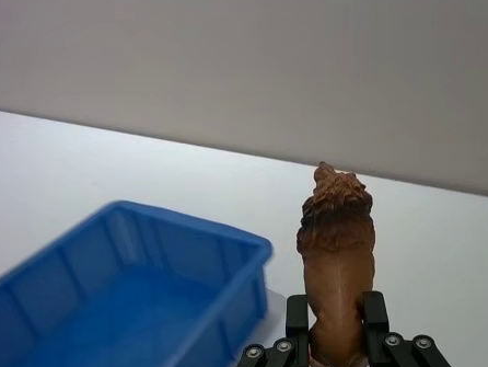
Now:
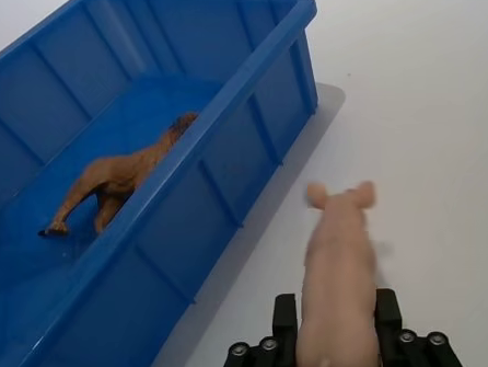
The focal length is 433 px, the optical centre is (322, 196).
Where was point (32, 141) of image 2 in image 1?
[37, 321]
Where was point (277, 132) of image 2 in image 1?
[234, 336]
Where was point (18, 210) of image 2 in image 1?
out of view
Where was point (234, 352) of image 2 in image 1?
on the gripper
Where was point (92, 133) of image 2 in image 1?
[85, 313]
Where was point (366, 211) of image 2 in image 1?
out of view
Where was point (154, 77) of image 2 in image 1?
[143, 268]
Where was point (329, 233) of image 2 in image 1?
out of view
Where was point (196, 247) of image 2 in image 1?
out of view
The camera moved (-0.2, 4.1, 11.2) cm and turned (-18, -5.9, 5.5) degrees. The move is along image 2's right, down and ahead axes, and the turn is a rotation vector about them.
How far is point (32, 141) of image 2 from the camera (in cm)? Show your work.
In image 1: (37, 321)
Lens distortion: small
With the camera's turn undone = (37, 321) rotated by (18, 5.9, -5.5) degrees = (114, 201)
Shift in x = 114 - 32 = 82 px
Pixels from centre = 114 - 322 = -208 px
Depth = (focal length · move right - pixels from centre · move ahead) / shift = (433 · (-0.2) - (-208) · 11.2) / 82 = (-86.6 - (-2329.6)) / 82 = 2243 / 82 = 27.4 cm
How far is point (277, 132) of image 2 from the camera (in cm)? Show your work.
In image 1: (234, 336)
Lens distortion: small
With the camera's turn undone = (234, 336) rotated by (18, 5.9, -5.5) degrees = (290, 200)
Shift in y = 200 - 132 = 68 px
Pixels from centre = 200 - 196 = 4 px
Depth = (focal length · move down - pixels from centre · move ahead) / shift = (433 · 4.1 - 4 · 11.2) / 68 = (1775.3 - 44.8) / 68 = 1730.5 / 68 = 25.4 cm
